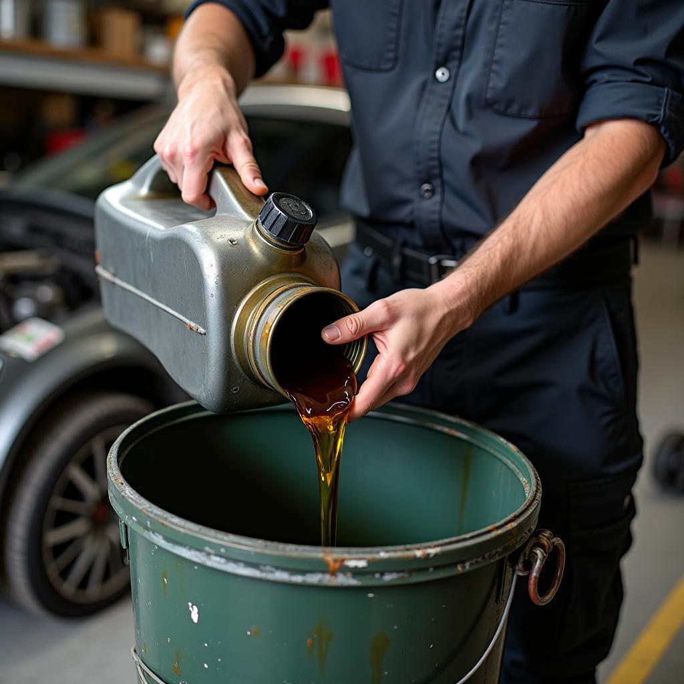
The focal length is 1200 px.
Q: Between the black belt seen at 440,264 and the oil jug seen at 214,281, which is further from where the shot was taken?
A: The black belt
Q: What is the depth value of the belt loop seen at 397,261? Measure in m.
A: 1.789 m
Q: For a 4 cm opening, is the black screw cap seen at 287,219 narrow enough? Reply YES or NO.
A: NO
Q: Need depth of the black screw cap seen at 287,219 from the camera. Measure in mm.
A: 1390 mm
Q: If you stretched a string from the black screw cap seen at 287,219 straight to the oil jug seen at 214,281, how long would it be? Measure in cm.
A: 11.2 cm
